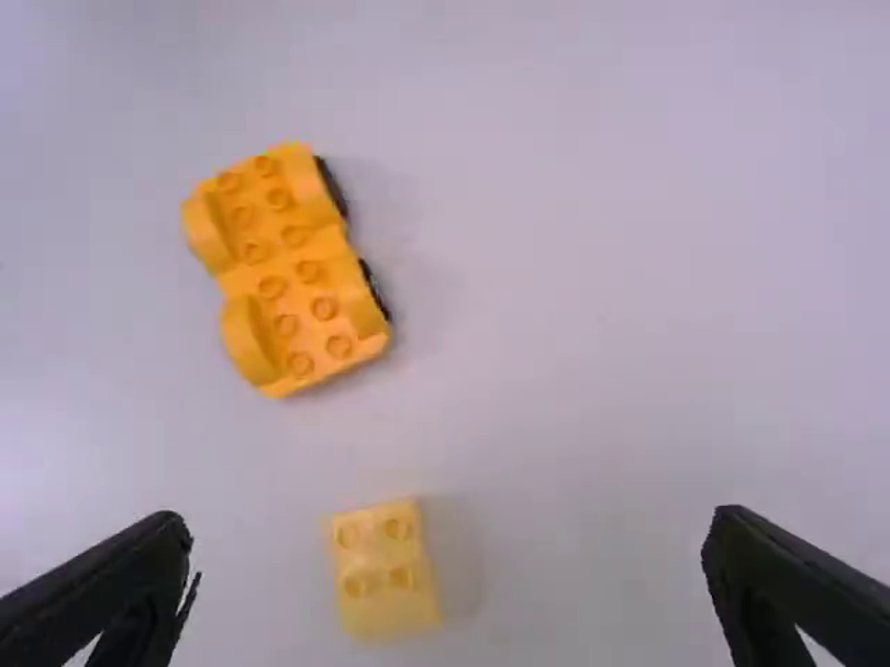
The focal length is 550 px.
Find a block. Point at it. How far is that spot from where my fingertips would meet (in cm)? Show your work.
Where the fingertips would meet: at (450, 539), depth ~ 9.5 cm
Block: at (383, 567), depth ~ 18.8 cm
Ahead = object depth - fingertip depth = 18.8 - 9.5 = 9.3 cm
Right of the fingertips ~ -2.3 cm
Down from the fingertips ~ 4.4 cm
Straight-line distance = sqrt(ahead**2 + right**2 + down**2) = sqrt(9.3**2 + (-2.3)**2 + 4.4**2) = 10.5 cm
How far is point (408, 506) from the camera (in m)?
0.195
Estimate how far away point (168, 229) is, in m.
0.241
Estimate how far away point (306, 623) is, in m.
0.207
